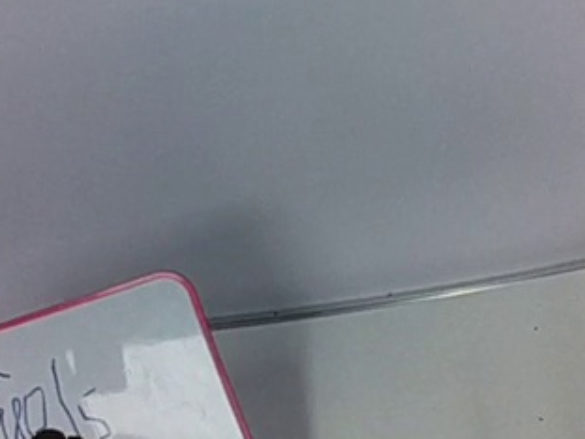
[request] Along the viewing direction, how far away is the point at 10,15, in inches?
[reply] 25
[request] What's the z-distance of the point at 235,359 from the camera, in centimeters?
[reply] 78
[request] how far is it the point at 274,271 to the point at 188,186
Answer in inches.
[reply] 6
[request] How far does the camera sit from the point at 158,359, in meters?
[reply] 0.50
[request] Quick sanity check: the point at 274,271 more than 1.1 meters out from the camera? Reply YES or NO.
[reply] NO.
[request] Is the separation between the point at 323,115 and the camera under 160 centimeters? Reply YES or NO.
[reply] YES.
